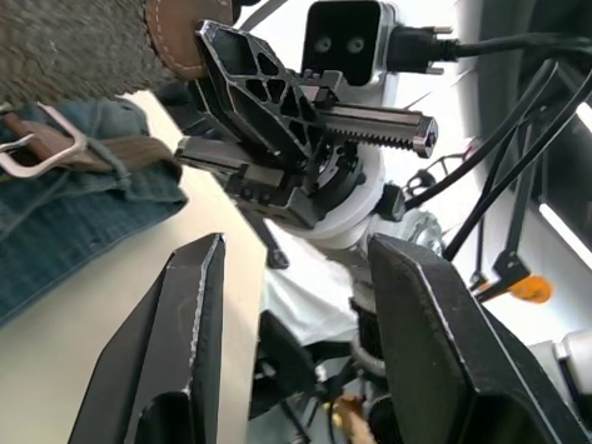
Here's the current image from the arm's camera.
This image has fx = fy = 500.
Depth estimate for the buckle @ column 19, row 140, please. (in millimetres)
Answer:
~221 mm.
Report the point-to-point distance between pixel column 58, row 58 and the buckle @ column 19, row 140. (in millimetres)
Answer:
~112 mm.
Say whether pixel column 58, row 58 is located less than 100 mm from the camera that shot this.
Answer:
No.
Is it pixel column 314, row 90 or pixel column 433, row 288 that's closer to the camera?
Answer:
Pixel column 433, row 288.
